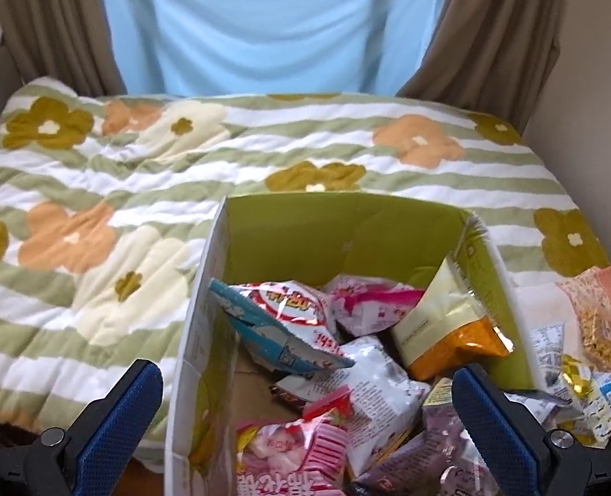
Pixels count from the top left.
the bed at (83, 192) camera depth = 0.76m.
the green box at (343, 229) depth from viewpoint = 0.34m.
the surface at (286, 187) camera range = 0.83m.
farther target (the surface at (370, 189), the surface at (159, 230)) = The surface at (370, 189).
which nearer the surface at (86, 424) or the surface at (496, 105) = The surface at (86, 424).
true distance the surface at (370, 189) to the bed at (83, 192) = 0.73m.
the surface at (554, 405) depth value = 0.18m.
